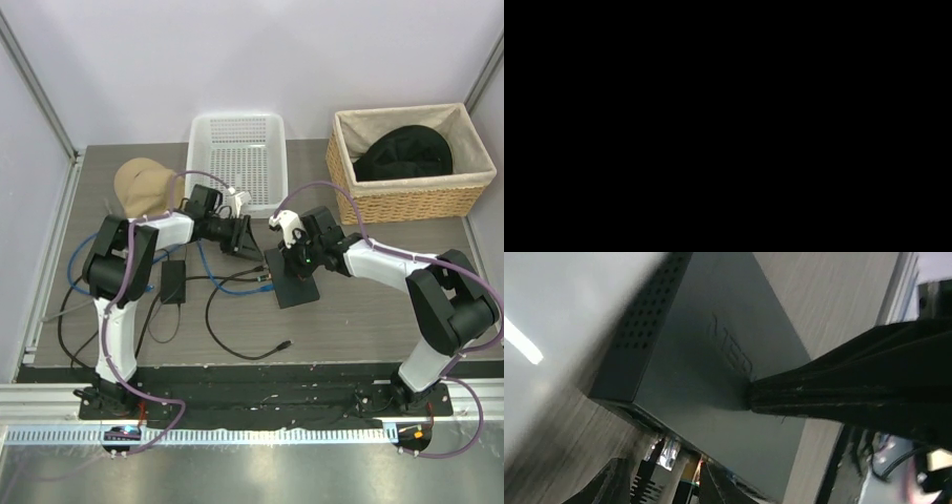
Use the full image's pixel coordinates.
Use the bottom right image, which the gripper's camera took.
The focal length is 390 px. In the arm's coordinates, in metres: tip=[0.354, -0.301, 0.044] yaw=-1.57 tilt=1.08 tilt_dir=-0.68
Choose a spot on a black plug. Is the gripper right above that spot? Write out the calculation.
Black plug: pixel (644, 481)
Spot straight below the gripper: (613, 458)
Gap right in the image ≈ 0.008 m
Gap up in the image ≈ -0.011 m
Image right, in the arm's axes = (cos(yaw), sin(yaw)) = (cos(-1.57), sin(-1.57)) = (0.001, -1.000)
Image up, in the arm's axes = (-sin(yaw), cos(yaw)) = (1.000, 0.001)
Move = gap right × image right + gap up × image up = 0.008 × (0.001, -1.000) + (-0.011) × (1.000, 0.001) = (-0.011, -0.008) m
New position = tip + move = (0.354, -0.301) + (-0.011, -0.008) = (0.343, -0.309) m
Length of the move = √((-0.011)² + (-0.008)²) = 0.014 m
Lined up (within 0.02 m)? 0.014 < 0.02, so yes
